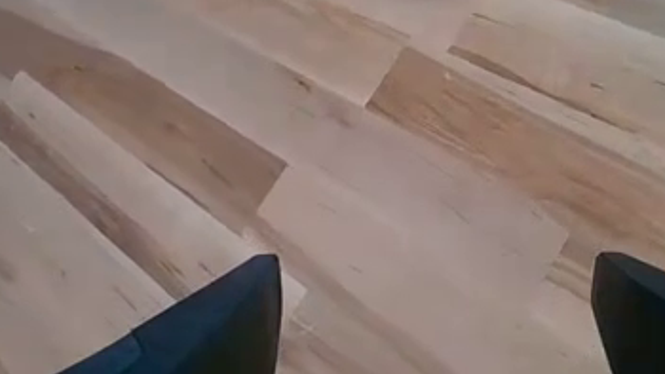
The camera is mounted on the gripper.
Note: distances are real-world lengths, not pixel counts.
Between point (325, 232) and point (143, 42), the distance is 18.9 centimeters.
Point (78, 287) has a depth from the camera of 35.2 centimeters.
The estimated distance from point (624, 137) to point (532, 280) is 7.2 centimeters.
